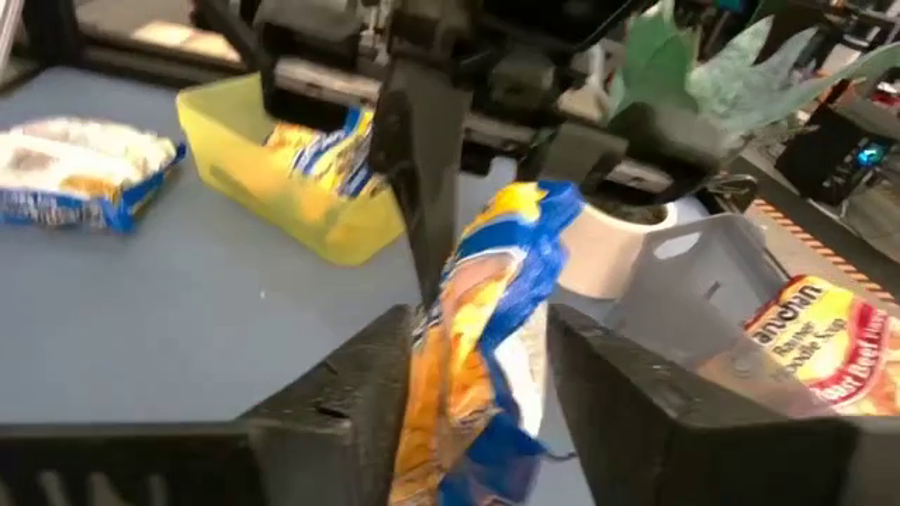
In a horizontally flipped copy of this image, which side of the wrapper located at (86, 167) would the orange-red Maruchan packet located at (826, 338) be on, left or right?

left

Does the right side of the frame lie nearer to the wrapper than the left side does?

no

If objects were handed over in order from the top of the image to the bottom, which of the orange-red Maruchan packet located at (826, 338) or the wrapper would be handed over first?

the wrapper

If the box drawn around the yellow-and-blue Maruchan packet located at (470, 451) is expanded until it covers the orange-red Maruchan packet located at (826, 338) too, which vertical edge of the box stays where it was, the right or left one?

left

If this were one lens of a stereo pair, which would show the smaller disparity between left and right images: the orange-red Maruchan packet located at (826, 338) or the yellow-and-blue Maruchan packet located at (470, 451)?

the orange-red Maruchan packet

